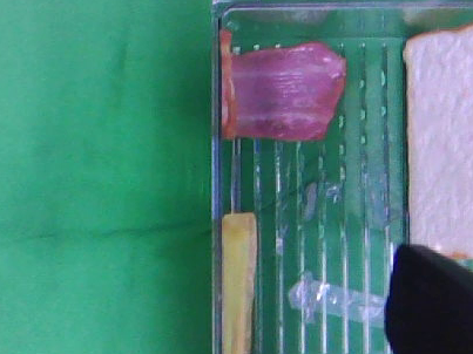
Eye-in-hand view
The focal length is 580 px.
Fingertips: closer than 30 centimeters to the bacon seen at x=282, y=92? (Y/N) Y
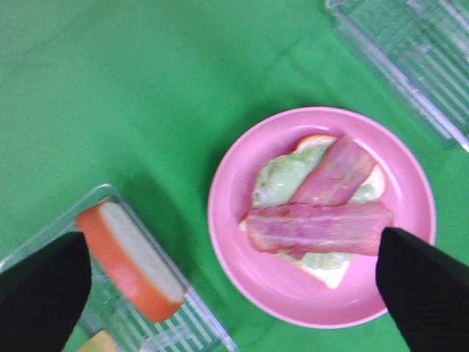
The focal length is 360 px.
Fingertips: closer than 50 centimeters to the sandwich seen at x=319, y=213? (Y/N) Y
